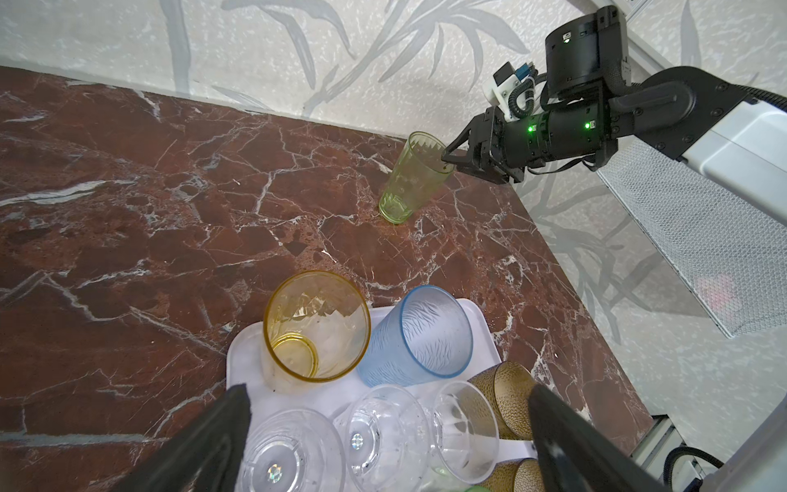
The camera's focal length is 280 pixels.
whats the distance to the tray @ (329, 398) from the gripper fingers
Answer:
~26.3 cm
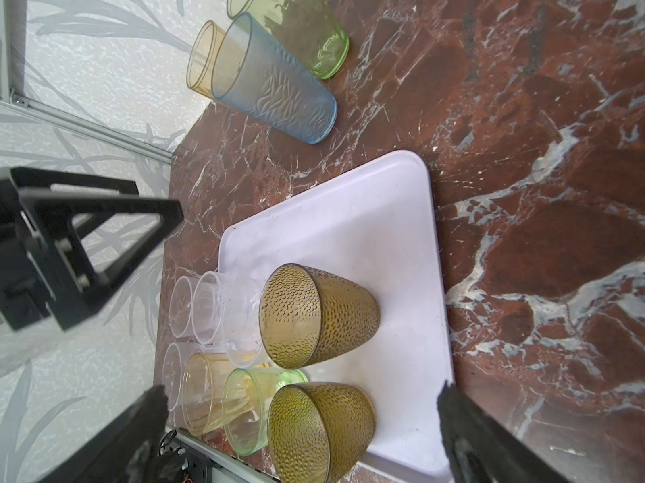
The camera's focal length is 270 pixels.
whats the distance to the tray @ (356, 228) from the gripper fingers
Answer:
~22.7 cm
